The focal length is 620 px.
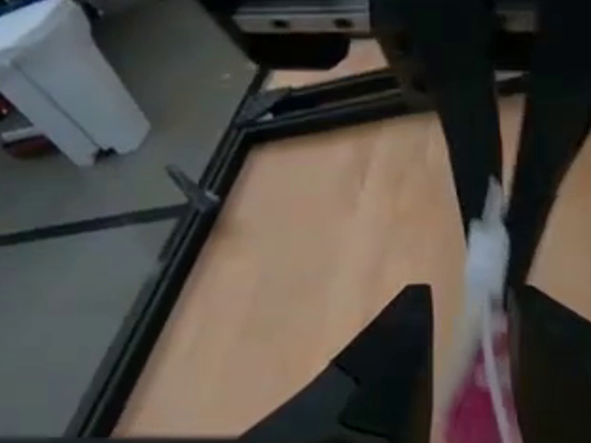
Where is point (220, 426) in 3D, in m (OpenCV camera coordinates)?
(-0.054, 0.156, 0.489)

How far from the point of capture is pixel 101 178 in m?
2.65

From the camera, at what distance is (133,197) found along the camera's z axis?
2.42 meters

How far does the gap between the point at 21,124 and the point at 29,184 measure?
46.3 cm

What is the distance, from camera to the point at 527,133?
15.0cm

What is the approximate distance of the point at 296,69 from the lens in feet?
0.70

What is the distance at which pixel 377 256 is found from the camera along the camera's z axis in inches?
21.02

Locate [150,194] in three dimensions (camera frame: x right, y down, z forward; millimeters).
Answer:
(-514, -103, 2391)

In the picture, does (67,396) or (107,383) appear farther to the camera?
(67,396)

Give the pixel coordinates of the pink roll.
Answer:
(472, 428)

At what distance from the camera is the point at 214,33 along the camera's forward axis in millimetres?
3255

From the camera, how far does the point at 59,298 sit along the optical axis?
85.18 inches

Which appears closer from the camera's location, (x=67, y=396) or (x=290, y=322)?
(x=290, y=322)

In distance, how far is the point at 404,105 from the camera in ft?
2.13

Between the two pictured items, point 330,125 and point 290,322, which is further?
point 330,125

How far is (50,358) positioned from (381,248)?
65.47 inches

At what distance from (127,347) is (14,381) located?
1.57 m

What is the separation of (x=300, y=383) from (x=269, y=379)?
0.03 meters
